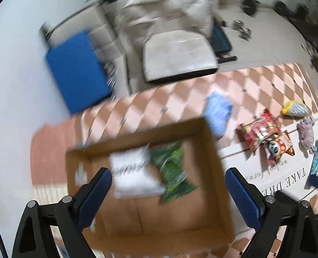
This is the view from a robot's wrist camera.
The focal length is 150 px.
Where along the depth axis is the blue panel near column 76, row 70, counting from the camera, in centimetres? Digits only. 68.9
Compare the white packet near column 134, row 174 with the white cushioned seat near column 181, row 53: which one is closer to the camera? white packet
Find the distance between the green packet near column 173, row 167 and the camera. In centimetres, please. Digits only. 30.7
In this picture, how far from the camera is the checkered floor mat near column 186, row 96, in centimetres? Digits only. 39.1
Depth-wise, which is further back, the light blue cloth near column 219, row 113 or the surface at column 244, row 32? surface at column 244, row 32
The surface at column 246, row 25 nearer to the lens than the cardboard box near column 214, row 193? no
